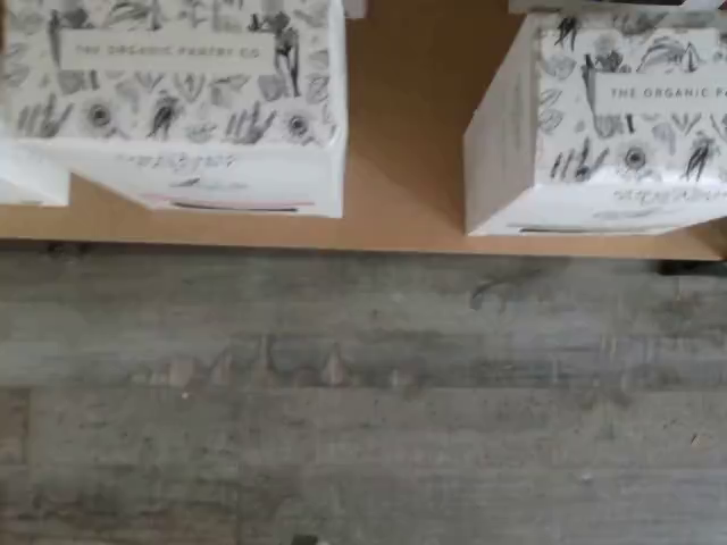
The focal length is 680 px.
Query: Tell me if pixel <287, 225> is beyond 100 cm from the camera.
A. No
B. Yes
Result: A
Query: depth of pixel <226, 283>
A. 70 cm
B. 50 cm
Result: B
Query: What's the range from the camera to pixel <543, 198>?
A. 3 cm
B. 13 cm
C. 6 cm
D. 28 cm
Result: D
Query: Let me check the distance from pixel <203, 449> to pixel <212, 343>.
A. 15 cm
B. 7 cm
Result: B
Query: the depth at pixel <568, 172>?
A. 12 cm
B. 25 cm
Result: B
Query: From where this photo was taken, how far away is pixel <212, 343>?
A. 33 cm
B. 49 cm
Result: B
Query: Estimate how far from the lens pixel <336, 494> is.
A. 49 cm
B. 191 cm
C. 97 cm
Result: A
